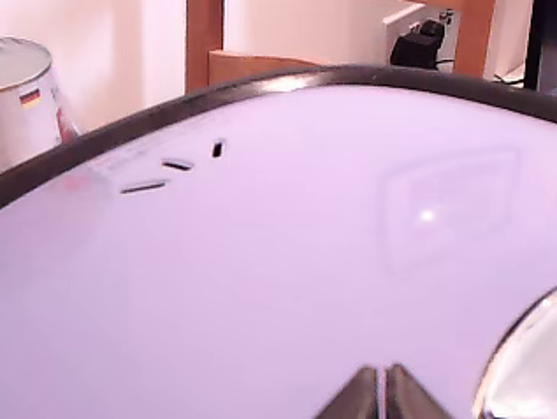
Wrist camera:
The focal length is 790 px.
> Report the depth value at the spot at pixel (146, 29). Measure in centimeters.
About 85.8 centimeters.
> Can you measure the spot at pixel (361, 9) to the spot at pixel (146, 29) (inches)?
About 16.7 inches.
